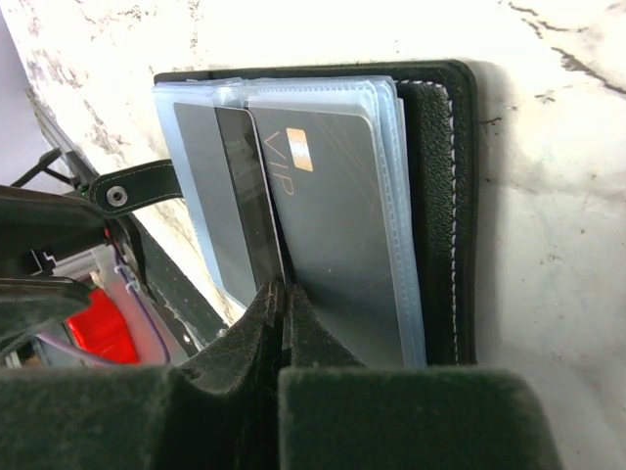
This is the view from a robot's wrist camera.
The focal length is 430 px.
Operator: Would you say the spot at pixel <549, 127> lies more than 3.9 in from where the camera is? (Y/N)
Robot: N
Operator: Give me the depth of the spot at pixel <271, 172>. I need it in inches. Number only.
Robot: 4.9
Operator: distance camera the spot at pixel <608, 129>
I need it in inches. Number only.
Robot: 2.5
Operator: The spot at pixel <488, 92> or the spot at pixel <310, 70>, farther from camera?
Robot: spot at pixel <310, 70>
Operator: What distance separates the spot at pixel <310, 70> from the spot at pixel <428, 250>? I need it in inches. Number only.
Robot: 2.1
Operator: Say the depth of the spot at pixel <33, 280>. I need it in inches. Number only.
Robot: 5.3
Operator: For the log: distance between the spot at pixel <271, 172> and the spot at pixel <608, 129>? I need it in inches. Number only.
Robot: 3.3
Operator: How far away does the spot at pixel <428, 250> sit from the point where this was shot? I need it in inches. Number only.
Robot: 3.7
